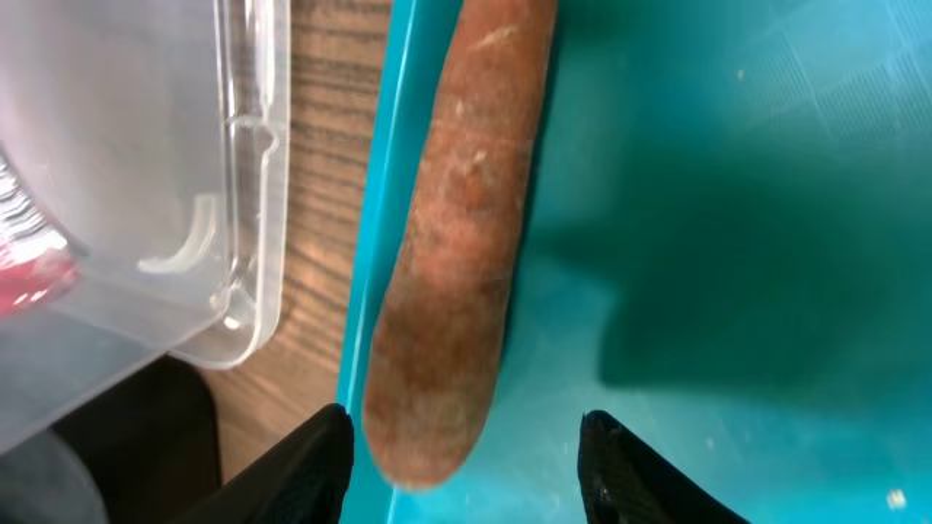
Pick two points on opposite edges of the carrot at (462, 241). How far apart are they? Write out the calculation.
Real span: about 2.2 cm
Endpoints: (405, 232), (518, 250)
Span in pixels = sqrt((518 - 405)^2 + (250 - 232)^2) = 114 px
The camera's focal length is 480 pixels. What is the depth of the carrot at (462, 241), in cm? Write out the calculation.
Distance = focal length * real span / span in pixels = 480 * 2.2 / 114 = 9.3 cm
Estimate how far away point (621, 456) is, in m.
0.07
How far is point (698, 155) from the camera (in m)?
0.09
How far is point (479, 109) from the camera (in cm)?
8.2
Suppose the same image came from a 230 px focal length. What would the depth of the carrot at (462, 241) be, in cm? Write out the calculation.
Distance = focal length * real span / span in pixels = 230 * 2.2 / 114 = 4.4 cm
